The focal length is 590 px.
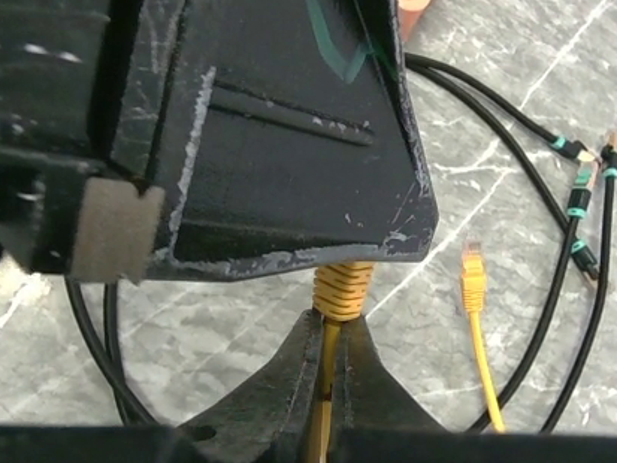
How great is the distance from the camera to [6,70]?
50mm

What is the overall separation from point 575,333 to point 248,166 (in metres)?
0.369

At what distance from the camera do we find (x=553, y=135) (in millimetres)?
441

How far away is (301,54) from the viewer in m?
0.095

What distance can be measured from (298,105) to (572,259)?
1.207 ft

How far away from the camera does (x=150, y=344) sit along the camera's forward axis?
0.982ft

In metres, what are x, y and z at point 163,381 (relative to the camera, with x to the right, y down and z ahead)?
(-0.072, 0.075, 0.297)

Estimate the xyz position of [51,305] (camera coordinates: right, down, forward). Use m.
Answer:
(-0.123, 0.036, 0.289)

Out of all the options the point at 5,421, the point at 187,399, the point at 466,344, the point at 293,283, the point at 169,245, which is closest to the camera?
the point at 169,245

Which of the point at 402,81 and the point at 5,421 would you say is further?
the point at 5,421

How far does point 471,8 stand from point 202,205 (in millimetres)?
418

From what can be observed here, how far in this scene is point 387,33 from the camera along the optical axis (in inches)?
4.00

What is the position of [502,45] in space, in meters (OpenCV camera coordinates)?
(0.150, -0.144, 0.448)

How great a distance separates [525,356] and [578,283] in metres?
0.078

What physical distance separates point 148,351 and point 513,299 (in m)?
0.234

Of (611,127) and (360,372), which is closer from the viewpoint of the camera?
(360,372)

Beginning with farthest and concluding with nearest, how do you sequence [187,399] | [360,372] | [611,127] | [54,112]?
[611,127] → [187,399] → [360,372] → [54,112]

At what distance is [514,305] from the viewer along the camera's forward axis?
384 millimetres

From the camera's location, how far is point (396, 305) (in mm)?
354

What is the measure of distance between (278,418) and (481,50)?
1.362 ft

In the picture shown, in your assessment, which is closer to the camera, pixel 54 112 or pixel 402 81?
pixel 54 112

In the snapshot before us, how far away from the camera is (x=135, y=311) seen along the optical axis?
0.302 metres

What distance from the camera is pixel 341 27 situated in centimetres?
10.0
